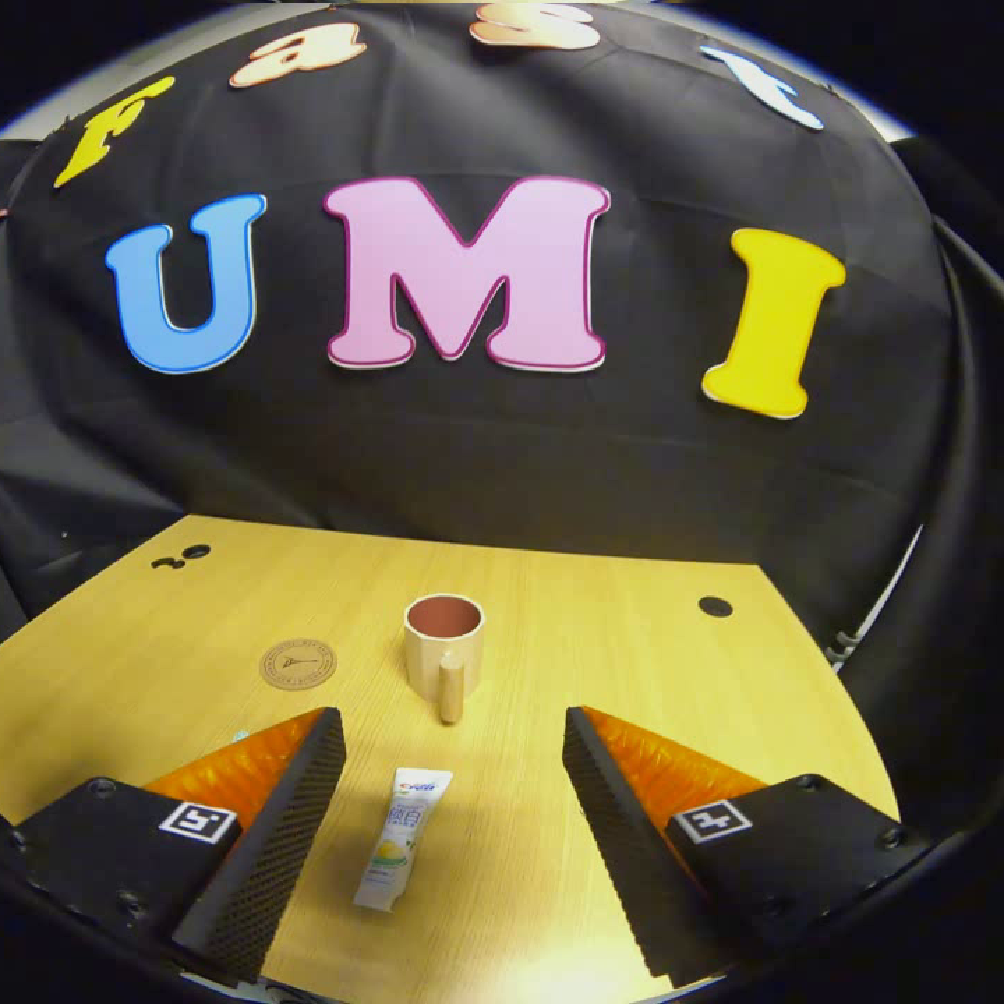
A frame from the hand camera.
Input: Is the tan cup located at (446, 618) too big across to fit between gripper fingers set to 0.11 m?
Output: No.
Input: Does sliding the white toothpaste tube located at (423, 785) across to the tan cup located at (446, 618) bring it closer to the camera or take it farther from the camera?
Output: Farther.
Input: Does the white toothpaste tube located at (423, 785) lie closer to the camera than the round coaster located at (299, 664), or farther from it?
Output: Closer.
